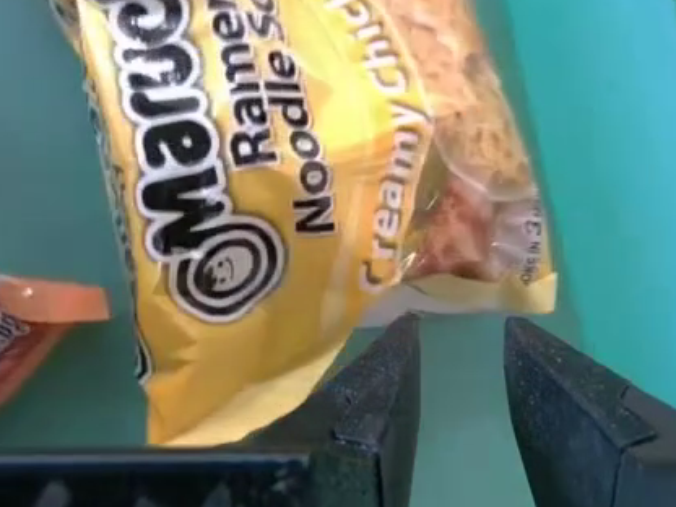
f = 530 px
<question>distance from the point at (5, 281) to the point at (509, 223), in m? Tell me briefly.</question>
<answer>The point at (5, 281) and the point at (509, 223) are 0.113 meters apart.</answer>
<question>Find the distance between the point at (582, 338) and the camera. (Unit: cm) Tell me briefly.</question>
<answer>In this image, the depth of the point at (582, 338) is roughly 18.9 centimeters.</answer>
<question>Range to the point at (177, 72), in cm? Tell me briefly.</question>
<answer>The range from the camera to the point at (177, 72) is 9.9 centimeters.</answer>
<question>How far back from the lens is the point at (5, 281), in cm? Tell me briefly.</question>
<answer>The z-distance from the camera to the point at (5, 281) is 11.7 centimeters.</answer>
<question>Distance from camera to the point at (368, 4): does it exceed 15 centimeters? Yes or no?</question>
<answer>No.</answer>
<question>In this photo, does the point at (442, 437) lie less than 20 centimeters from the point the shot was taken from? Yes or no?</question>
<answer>Yes.</answer>
